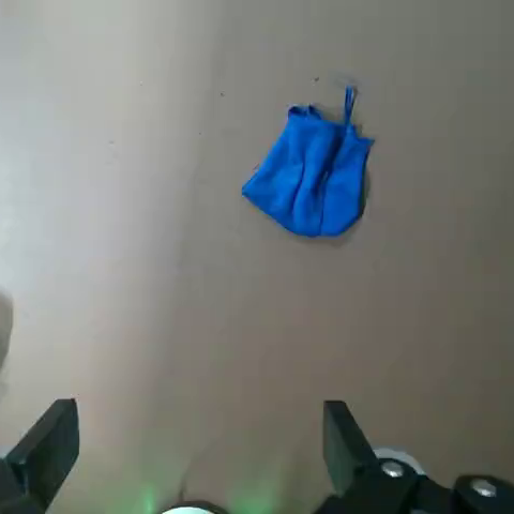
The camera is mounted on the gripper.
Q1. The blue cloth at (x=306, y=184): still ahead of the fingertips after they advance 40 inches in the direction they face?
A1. No

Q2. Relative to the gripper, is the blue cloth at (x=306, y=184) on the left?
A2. No

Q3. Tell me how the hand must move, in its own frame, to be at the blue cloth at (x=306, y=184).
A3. 4.4 inches to the right, 4.2 inches up, 15.7 inches forward

